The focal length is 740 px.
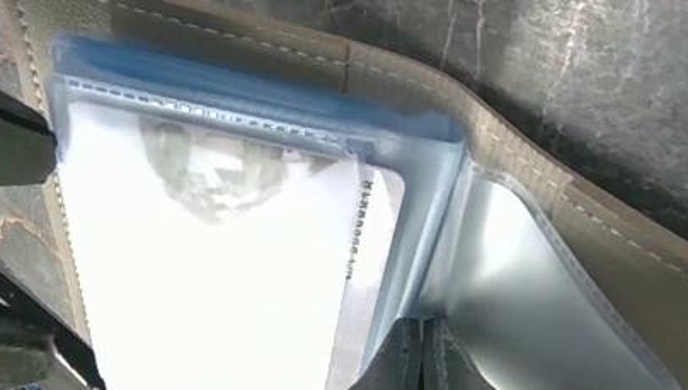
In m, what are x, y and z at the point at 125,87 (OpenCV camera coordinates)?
(-0.033, -0.016, 0.118)

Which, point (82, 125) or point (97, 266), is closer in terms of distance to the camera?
point (82, 125)

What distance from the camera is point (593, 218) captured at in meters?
0.107

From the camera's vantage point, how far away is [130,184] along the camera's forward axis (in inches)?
5.15

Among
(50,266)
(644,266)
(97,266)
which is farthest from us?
(50,266)

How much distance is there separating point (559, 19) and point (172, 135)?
0.062m

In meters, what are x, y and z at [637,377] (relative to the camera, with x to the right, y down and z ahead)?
(0.044, 0.027, 0.104)

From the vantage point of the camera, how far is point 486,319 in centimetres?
12.8

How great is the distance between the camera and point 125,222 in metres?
0.137

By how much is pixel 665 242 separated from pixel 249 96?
67 mm

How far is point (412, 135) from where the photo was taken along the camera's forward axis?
0.117 m

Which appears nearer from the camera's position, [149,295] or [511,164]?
[511,164]

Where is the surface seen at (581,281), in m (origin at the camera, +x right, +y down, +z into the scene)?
(0.037, 0.013, 0.110)

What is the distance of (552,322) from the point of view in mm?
115

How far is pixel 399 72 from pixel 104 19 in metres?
0.047

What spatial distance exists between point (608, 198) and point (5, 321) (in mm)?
85

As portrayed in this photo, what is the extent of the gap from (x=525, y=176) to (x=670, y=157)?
22 mm

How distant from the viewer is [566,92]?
0.106 m

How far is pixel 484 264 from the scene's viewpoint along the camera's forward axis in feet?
0.410

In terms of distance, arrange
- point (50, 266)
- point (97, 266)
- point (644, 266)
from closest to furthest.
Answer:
point (644, 266), point (97, 266), point (50, 266)

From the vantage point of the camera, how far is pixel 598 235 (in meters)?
0.107

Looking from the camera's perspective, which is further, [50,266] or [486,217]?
[50,266]
